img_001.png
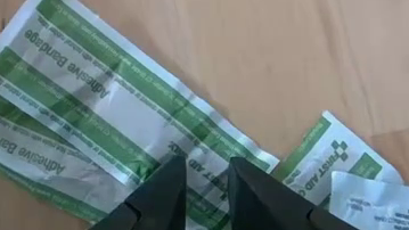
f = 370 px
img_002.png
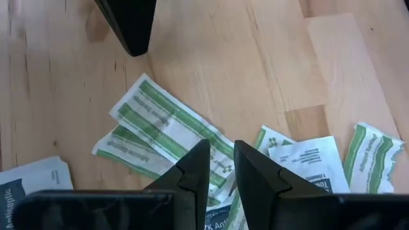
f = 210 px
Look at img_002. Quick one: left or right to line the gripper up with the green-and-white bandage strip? Right
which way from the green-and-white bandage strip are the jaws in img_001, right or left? Right
